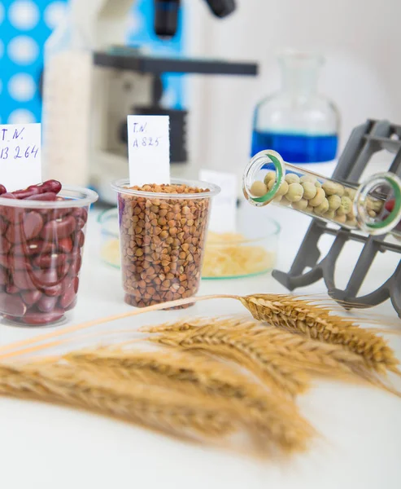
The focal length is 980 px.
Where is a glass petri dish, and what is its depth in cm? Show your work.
Pixel: (241, 250)
Endpoints: (202, 270), (280, 230)
Size in the image = √((280 − 202)² + (270 − 230)²) = 88 px
Physical size ≈ 4.6 cm
Distance = focal length × physical size / size in the image = 980 × 4.6 / 88 = 51.2 cm
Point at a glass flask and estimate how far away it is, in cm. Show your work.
Pixel: (298, 114)
Endpoints: (297, 163), (298, 52)
Size in the image = √((298 − 297)² + (163 − 52)²) = 111 px
Physical size ≈ 7.3 cm
Distance = focal length × physical size / size in the image = 980 × 7.3 / 111 = 64.5 cm
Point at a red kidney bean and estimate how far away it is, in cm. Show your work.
Pixel: (38, 189)
Endpoints: (13, 195), (60, 184)
Size in the image = √((60 − 13)² + (195 − 184)²) = 48 px
Physical size ≈ 2.1 cm
Distance = focal length × physical size / size in the image = 980 × 2.1 / 48 = 42.9 cm
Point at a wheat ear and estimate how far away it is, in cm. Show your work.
Pixel: (204, 384)
Endpoints: (72, 352), (311, 430)
Size in the image = √((311 − 72)² + (430 − 352)²) = 251 px
Physical size ≈ 9.0 cm
Distance = focal length × physical size / size in the image = 980 × 9.0 / 251 = 35.1 cm
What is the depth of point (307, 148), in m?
0.629
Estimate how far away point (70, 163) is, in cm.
65.1
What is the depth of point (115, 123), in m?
0.735
